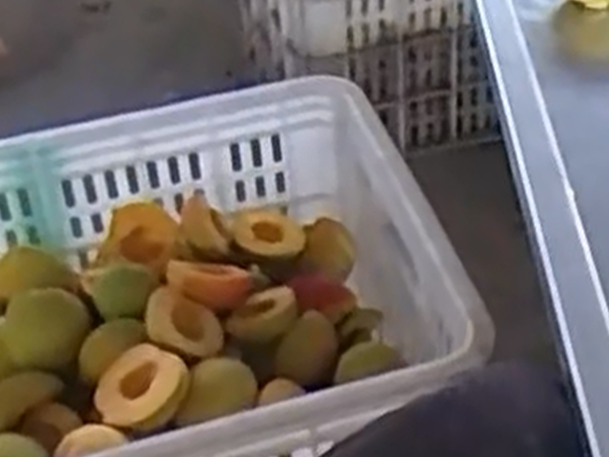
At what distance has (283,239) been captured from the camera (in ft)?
3.22

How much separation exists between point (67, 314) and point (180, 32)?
2.909ft

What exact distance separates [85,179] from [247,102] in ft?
0.48

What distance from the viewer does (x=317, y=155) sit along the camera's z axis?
3.292 feet

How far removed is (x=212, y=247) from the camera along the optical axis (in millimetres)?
970

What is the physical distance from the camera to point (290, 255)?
0.97 m

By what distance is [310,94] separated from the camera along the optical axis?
0.98 meters

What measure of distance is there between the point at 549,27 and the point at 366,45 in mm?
445

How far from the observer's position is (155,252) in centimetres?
97.1

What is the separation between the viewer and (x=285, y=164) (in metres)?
1.01

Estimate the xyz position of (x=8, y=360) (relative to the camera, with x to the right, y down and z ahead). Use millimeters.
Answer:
(-225, 100, 919)

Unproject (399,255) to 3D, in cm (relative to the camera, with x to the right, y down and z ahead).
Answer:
(7.0, 2.0, 87.8)

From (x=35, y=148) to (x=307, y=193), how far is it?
0.756 ft

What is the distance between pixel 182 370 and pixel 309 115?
0.26 meters

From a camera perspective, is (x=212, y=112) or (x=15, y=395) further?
(x=212, y=112)

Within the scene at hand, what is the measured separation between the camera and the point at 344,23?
1.22 m

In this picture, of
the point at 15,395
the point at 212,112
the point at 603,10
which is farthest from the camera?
the point at 212,112

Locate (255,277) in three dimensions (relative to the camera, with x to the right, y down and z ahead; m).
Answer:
(-0.038, 0.038, 0.931)

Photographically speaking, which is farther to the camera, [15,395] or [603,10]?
[15,395]

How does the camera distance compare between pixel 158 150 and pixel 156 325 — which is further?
pixel 158 150

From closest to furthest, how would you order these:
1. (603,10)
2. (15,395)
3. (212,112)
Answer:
(603,10) < (15,395) < (212,112)

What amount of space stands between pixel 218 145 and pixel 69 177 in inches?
4.87

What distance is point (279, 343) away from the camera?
92.6 centimetres
